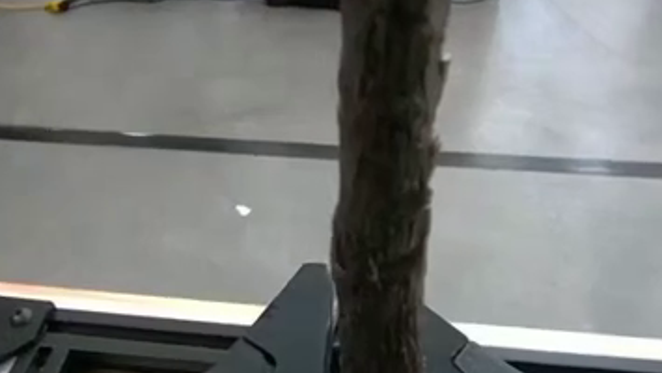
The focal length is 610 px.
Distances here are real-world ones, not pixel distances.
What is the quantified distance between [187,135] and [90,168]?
1.024 ft

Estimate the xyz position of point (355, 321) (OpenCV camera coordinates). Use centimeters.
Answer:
(0.2, 1.4, 6.5)

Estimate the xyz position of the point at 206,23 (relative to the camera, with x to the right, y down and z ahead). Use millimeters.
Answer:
(-527, -683, 2505)

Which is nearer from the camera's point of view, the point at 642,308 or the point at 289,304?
the point at 289,304

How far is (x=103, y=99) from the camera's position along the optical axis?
6.646 feet

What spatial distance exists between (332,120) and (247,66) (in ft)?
1.58

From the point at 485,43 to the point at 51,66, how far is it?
5.434 ft

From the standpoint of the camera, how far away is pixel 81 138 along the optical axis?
1840 mm

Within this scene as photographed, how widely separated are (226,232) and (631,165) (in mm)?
1150

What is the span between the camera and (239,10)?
2609 millimetres

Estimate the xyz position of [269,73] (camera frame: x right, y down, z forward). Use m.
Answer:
(-0.226, -0.407, 2.180)

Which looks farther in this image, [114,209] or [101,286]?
[114,209]

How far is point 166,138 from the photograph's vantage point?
72.75 inches

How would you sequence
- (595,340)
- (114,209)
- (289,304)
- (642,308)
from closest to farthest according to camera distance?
(289,304) → (595,340) → (642,308) → (114,209)

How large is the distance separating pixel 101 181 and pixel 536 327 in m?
1.19

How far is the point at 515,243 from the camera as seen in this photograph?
1.51 m

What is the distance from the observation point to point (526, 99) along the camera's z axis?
204.1 cm

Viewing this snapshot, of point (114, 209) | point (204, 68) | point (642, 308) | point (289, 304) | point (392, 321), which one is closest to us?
point (392, 321)

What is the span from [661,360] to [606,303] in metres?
1.23

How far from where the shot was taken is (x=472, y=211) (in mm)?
1600

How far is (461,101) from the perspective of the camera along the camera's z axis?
203.2 cm

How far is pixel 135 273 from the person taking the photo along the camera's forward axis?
1406 millimetres

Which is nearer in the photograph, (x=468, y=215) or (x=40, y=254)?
(x=40, y=254)
